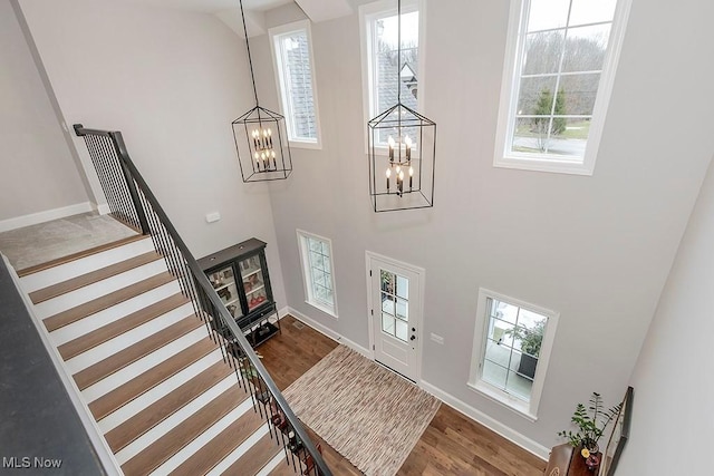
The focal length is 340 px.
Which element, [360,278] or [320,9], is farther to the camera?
[360,278]

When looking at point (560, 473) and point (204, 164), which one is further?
point (204, 164)

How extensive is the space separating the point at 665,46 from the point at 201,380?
4180 millimetres

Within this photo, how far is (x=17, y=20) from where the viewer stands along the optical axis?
3.53 metres

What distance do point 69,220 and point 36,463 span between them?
14.1 feet

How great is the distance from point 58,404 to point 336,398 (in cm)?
447

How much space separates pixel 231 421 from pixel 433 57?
148 inches

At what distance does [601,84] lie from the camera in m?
2.46

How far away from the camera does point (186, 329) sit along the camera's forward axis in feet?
9.80

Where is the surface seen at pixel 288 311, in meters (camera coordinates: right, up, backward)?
(-1.37, -1.47, -6.75)

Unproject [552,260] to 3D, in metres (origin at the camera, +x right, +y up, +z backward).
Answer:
(1.81, -0.21, -3.11)

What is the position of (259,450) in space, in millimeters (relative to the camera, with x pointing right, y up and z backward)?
(-814, -1776, -2809)

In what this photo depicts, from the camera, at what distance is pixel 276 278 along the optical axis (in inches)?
253

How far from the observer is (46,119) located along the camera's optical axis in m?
3.88

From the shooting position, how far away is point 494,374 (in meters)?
4.16

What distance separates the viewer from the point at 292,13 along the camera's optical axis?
4.20 meters

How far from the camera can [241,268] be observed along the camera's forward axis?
219 inches

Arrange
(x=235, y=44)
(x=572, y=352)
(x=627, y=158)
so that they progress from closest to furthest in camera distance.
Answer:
1. (x=627, y=158)
2. (x=572, y=352)
3. (x=235, y=44)

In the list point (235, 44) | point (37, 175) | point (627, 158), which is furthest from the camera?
point (235, 44)

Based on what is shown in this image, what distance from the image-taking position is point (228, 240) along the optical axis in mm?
5543

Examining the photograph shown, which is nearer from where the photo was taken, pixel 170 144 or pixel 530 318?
pixel 530 318

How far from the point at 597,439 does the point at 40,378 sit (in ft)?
13.6

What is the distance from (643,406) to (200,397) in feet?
10.3
